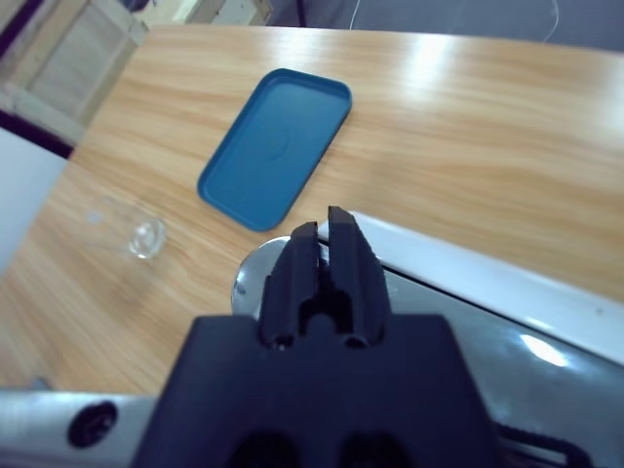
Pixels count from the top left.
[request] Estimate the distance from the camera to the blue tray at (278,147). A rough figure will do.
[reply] 409 millimeters
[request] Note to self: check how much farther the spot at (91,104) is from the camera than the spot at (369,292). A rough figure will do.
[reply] 736 millimeters
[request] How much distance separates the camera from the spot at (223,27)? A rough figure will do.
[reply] 527 millimeters
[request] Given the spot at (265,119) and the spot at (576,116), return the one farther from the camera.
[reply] the spot at (265,119)
